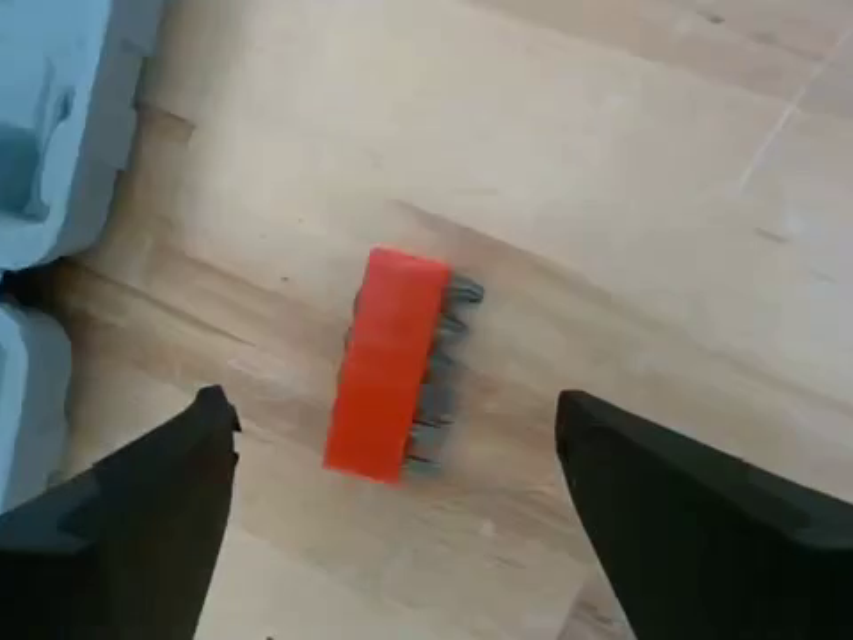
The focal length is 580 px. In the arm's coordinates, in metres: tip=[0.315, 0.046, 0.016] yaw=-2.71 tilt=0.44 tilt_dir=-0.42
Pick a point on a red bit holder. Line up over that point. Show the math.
Red bit holder: at (404, 326)
Going straight down, the gripper lands at: (420, 407)
Offset right in the image ≈ -0.003 m
Offset up in the image ≈ 0.017 m
Image right, in the arm's axes = (cos(yaw), sin(yaw)) = (cos(-2.71), sin(-2.71)) = (-0.908, -0.418)
Image up, in the arm's axes = (-sin(yaw), cos(yaw)) = (0.418, -0.908)
Move = offset right * image right + offset up * image up = -0.003 * (-0.908, -0.418) + 0.017 * (0.418, -0.908) = (0.010, -0.014) m
Target = tip + move = (0.315, 0.046) + (0.010, -0.014) = (0.325, 0.032) m
Distance to move = sqrt(0.010^2 + (-0.014)^2) = 0.017 m
Lined up before moving (within 0.02 m)? 0.017 < 0.02, so yes
